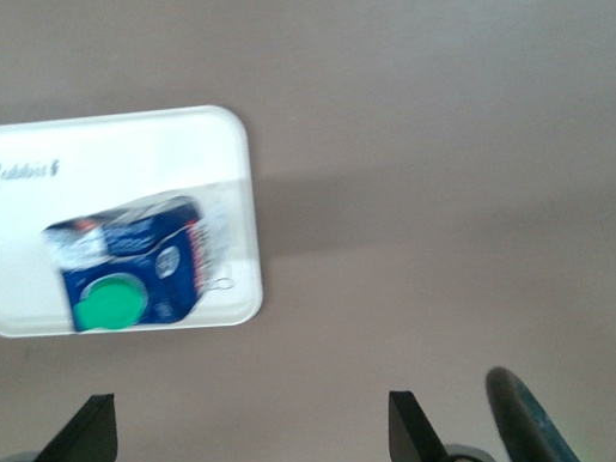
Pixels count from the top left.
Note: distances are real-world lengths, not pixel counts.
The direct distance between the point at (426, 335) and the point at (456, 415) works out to 10.4 centimeters.
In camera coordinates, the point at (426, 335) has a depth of 48.4 centimeters.
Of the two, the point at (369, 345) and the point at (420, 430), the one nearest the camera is the point at (420, 430).
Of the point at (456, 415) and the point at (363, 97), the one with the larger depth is the point at (456, 415).
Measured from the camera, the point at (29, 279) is 46.6 centimeters away.
